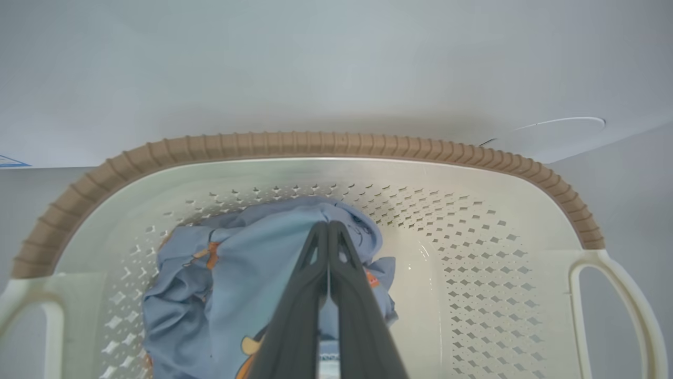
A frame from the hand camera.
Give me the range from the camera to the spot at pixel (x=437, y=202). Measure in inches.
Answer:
7.5 inches
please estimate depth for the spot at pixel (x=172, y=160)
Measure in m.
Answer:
0.108 meters
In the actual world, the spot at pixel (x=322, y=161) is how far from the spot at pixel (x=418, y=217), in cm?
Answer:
12.9 centimeters
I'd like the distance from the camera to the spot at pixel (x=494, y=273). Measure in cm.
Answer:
19.3 centimeters
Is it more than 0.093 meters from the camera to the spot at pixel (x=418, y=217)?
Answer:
yes
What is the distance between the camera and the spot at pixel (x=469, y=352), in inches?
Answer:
8.2 inches
